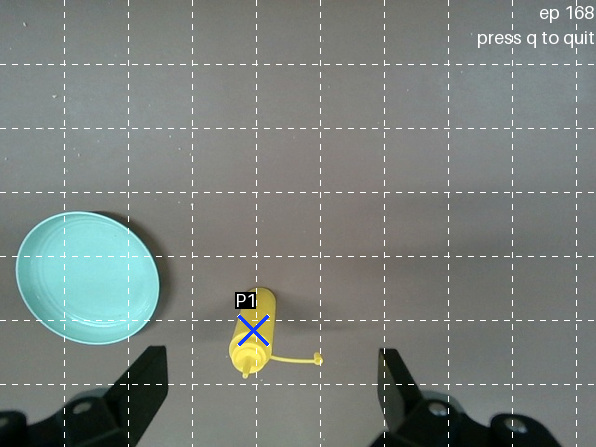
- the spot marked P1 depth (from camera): 15 inches
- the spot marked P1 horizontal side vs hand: Left
